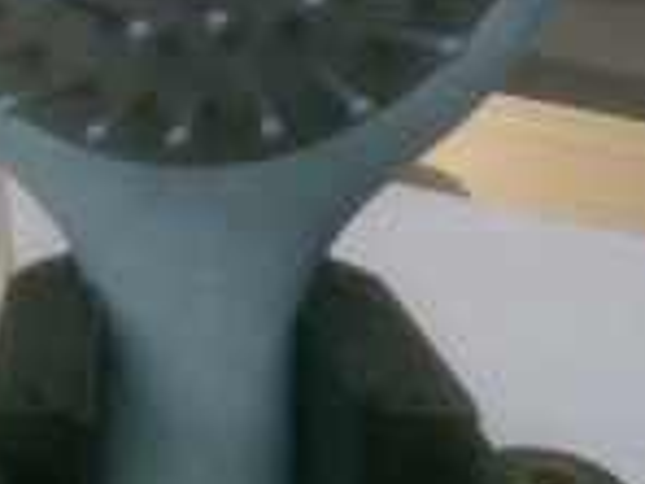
> For this image, determine the depth of the hairbrush at pixel (207, 176). Round it.
approx. 9 cm
> distance camera point (599, 141)
Round it.
approx. 44 cm
> How far away from the viewer does point (228, 460) sit? Round it.
approx. 9 cm
